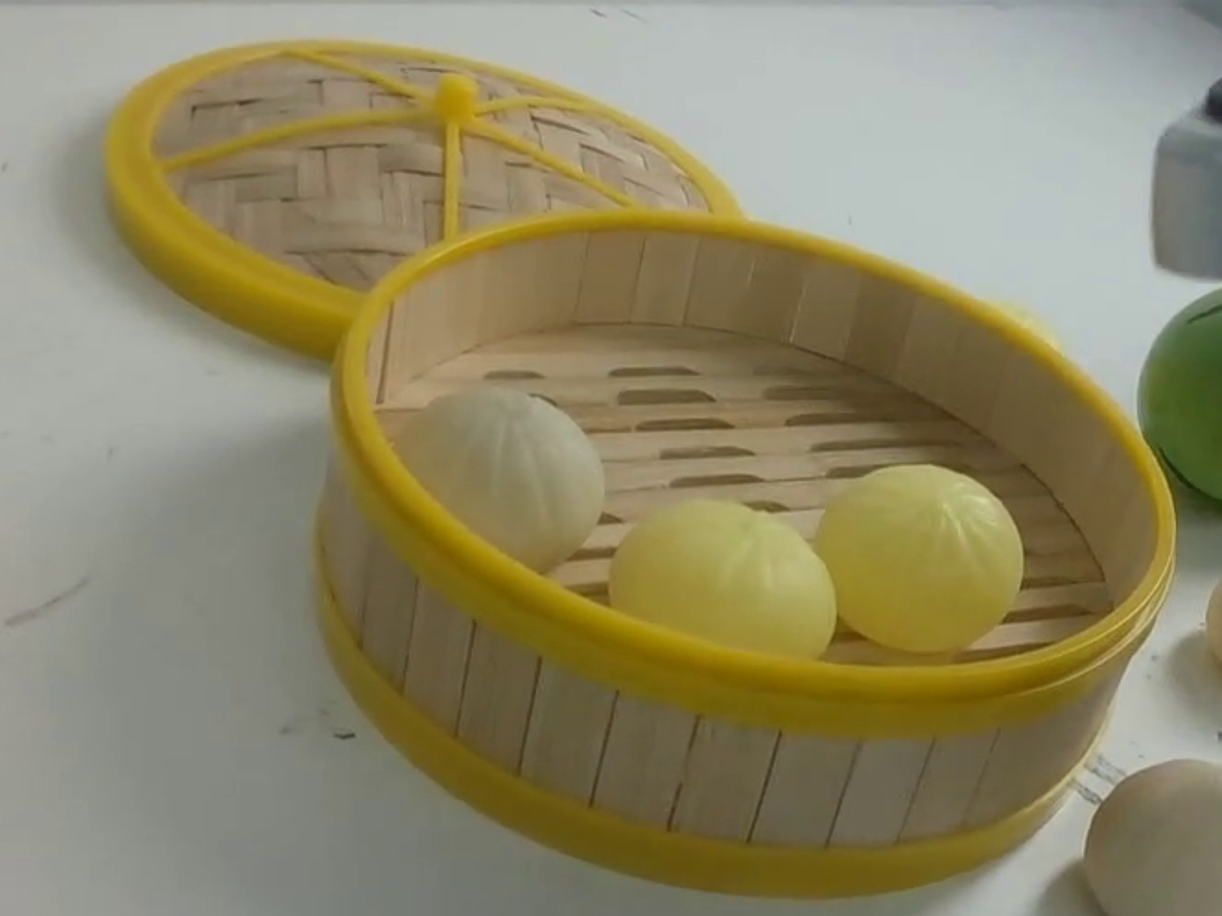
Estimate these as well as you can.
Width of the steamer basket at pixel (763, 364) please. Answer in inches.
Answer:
7.6in
